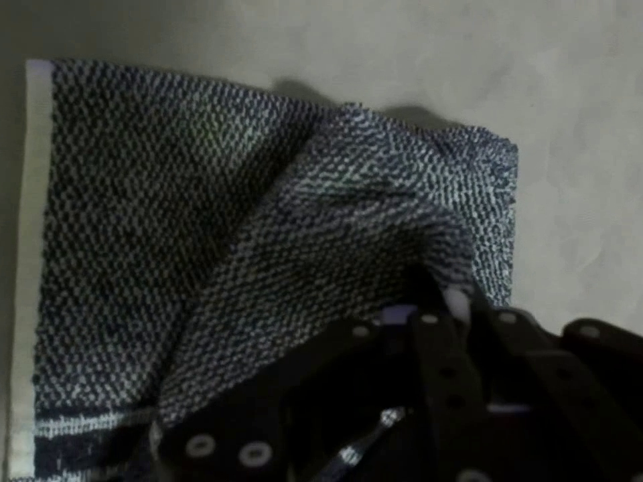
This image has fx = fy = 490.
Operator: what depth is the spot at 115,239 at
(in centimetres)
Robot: approximately 17.5 centimetres
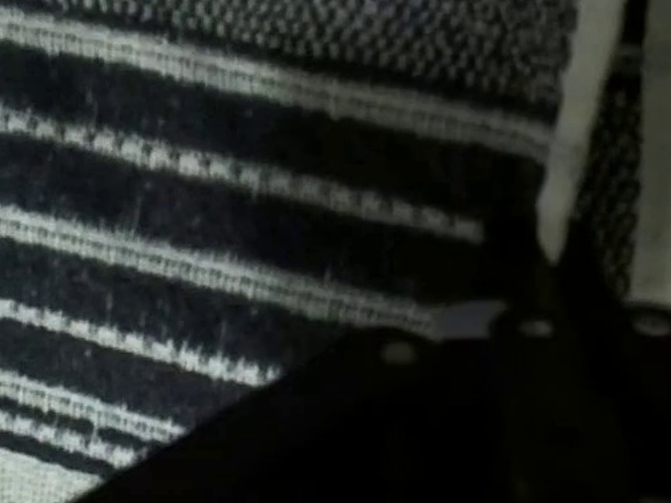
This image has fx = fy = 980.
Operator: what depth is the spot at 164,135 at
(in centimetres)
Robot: approximately 18.0 centimetres
